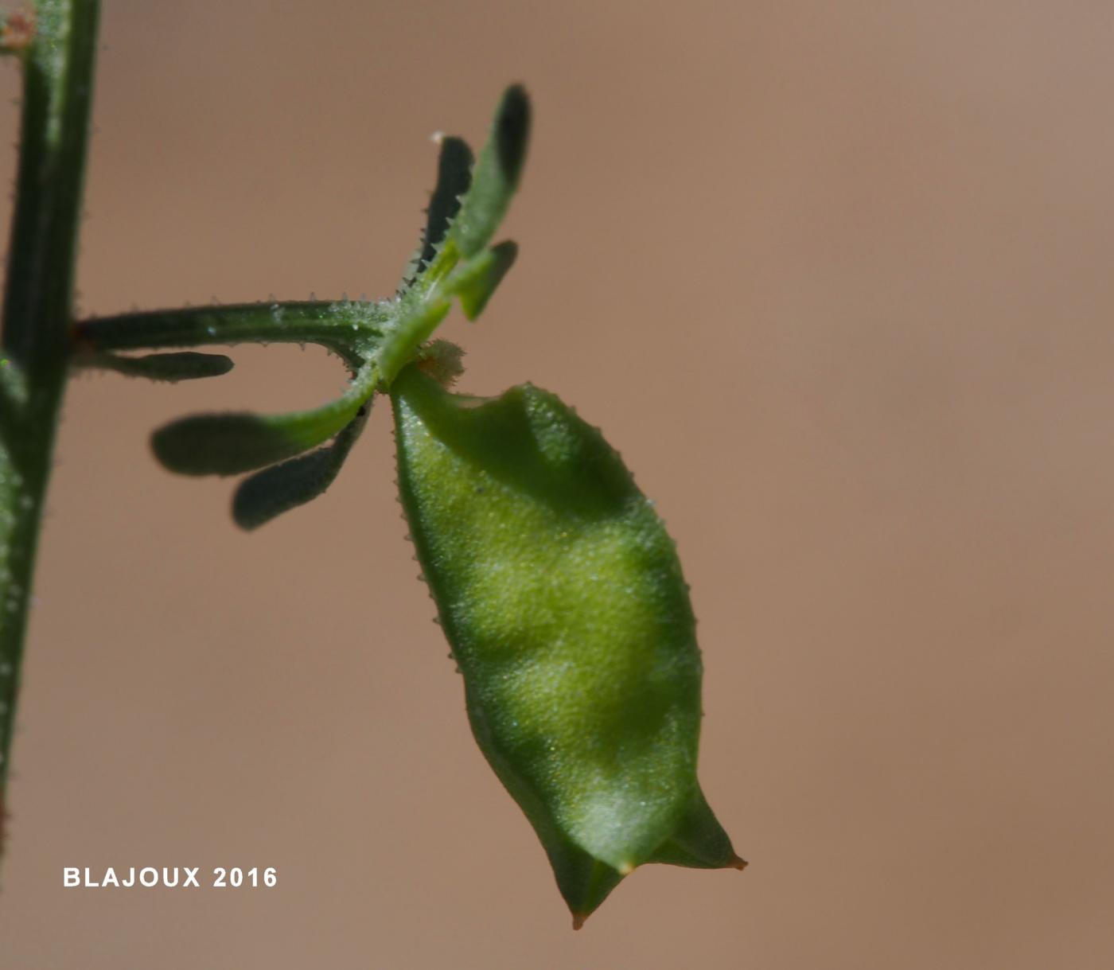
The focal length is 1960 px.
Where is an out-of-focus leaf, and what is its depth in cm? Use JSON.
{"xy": [245, 438], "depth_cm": 4.2}
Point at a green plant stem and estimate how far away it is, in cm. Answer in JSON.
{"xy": [242, 326], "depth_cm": 4.4}
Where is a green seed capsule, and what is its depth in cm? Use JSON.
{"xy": [562, 629], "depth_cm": 4.5}
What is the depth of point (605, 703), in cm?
4.5
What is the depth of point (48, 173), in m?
0.042
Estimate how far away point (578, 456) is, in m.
0.046
